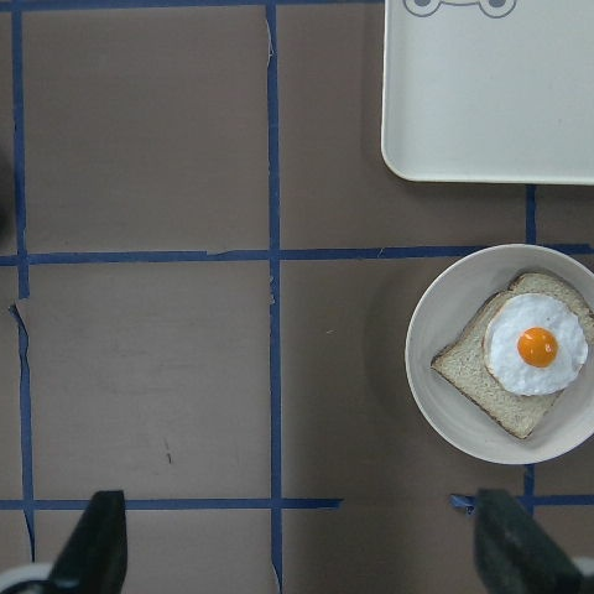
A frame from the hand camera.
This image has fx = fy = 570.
[request] Does the bread have to move left or right to be centred horizontally in the picture?
[reply] left
[request] Is a finger opening of 4 centimetres too small for the egg-topped slice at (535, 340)? Write 1 for yes and 0 for no.
[reply] 1
[request] For the egg-topped slice at (535, 340) to reach the location of the bread at (460, 361), what distances along the camera's left/right, up/down and forward/back are needed? A rough figure will do.
[reply] left: 6 centimetres, down: 2 centimetres and forward: 1 centimetre
